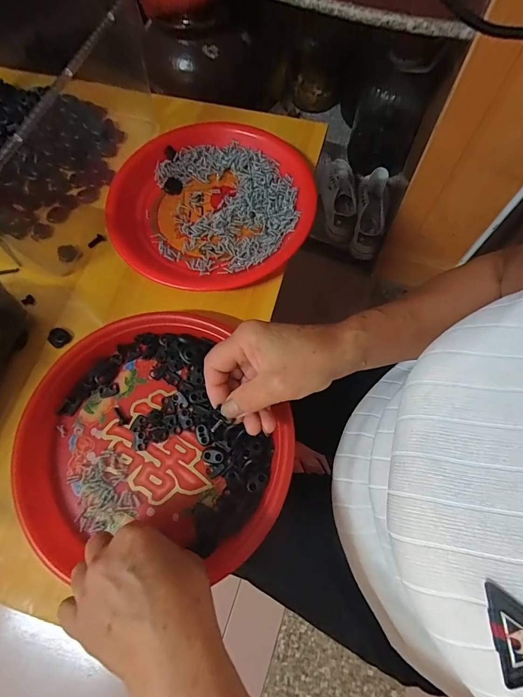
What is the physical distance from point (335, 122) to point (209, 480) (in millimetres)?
1133

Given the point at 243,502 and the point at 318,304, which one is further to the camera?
the point at 318,304

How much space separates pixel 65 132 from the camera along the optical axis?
0.453 m

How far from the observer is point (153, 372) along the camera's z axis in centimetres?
35.1

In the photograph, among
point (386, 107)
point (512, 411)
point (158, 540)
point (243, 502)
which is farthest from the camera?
point (386, 107)

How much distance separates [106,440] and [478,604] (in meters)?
0.301

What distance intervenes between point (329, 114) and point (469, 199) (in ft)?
2.063

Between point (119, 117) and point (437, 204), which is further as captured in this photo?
point (437, 204)

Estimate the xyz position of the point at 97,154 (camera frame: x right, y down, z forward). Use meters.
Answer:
(-0.207, -0.245, 0.450)

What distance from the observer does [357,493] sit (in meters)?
0.322

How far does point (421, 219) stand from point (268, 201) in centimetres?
46.6

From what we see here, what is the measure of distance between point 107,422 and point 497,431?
311mm

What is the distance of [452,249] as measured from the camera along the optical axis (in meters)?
0.783

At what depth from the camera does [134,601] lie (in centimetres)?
20.8

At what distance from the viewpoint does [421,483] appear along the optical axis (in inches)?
8.14

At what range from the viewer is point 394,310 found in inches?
11.56

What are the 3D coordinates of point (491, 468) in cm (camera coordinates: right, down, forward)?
(11.9, 6.2, 18.4)

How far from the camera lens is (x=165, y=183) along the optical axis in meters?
0.430

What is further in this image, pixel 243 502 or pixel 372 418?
pixel 372 418

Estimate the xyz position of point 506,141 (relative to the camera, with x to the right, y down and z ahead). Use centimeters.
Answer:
(37.9, -31.9, 55.0)

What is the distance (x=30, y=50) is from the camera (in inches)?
24.46

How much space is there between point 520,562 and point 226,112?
1.808ft

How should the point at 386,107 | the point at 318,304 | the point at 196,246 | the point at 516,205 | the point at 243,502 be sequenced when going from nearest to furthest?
the point at 243,502, the point at 196,246, the point at 516,205, the point at 386,107, the point at 318,304
